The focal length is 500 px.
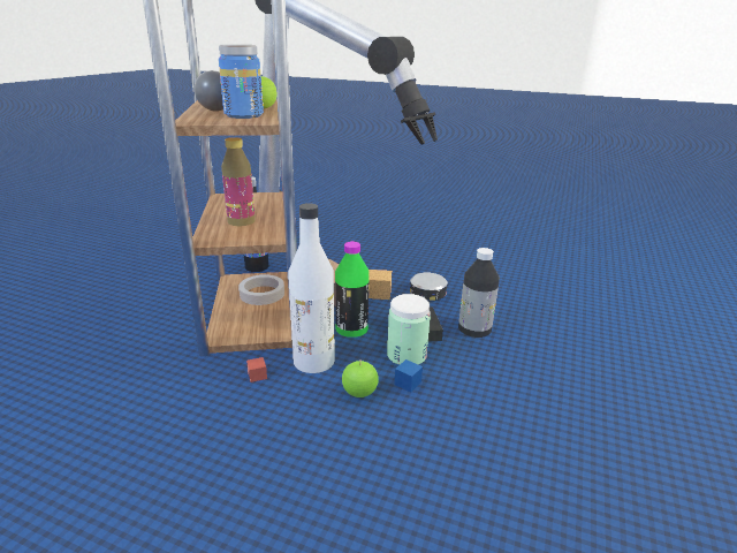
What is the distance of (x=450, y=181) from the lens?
2.028 metres

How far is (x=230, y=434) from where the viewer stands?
0.769 meters

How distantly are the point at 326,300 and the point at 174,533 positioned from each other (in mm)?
398

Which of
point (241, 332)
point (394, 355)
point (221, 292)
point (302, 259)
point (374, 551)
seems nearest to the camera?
point (374, 551)

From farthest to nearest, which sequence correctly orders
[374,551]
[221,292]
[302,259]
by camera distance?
1. [221,292]
2. [302,259]
3. [374,551]

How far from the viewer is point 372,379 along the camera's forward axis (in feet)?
2.717

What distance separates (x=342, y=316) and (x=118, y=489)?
0.476 m

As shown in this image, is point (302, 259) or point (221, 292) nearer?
point (302, 259)

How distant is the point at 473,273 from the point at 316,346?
33.5 cm

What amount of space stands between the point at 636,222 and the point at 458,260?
705 millimetres

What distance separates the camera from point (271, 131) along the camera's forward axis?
2.595ft

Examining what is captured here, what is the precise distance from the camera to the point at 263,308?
3.540 ft

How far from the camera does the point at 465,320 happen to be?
1018 millimetres

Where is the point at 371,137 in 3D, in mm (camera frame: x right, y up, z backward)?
(16, 761, -2765)

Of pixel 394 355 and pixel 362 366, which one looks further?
pixel 394 355

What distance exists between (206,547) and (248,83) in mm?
666

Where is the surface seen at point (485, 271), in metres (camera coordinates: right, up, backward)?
(0.224, 0.010, -0.968)

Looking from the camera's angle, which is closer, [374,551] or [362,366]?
[374,551]

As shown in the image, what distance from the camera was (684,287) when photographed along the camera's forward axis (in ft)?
4.059

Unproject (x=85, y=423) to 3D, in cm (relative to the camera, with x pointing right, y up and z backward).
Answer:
(-44.0, -22.8, -78.5)

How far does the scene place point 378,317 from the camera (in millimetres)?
1083

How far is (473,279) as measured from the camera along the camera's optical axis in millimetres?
973

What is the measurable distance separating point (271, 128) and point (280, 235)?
20.2cm
